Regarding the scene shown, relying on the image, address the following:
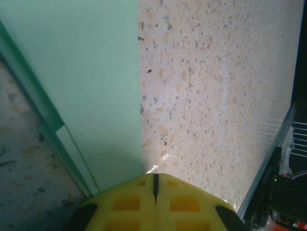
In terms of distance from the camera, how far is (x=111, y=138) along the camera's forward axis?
71 mm

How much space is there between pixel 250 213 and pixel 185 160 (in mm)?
226

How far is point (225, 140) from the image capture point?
0.167 m

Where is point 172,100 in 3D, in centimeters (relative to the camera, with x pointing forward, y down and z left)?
(10.1, -0.8, -1.0)

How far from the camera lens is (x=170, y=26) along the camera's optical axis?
0.298 ft

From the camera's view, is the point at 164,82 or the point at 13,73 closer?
the point at 13,73

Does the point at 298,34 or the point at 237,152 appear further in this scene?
the point at 298,34

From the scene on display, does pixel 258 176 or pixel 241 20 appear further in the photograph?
pixel 258 176

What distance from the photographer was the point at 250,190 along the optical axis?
0.902 feet

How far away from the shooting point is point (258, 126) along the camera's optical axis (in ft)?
0.822

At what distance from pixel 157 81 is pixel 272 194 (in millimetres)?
336

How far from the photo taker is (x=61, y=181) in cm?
6.2

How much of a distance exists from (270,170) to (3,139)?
39.9 centimetres

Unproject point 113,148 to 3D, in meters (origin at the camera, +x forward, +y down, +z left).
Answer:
(0.073, 0.013, 0.015)

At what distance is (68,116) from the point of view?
5.8 centimetres

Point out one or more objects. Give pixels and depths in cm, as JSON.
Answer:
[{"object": "table", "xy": [206, 96], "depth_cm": 12.8}]

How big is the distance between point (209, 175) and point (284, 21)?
0.268 metres

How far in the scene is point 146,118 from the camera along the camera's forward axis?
0.088 m
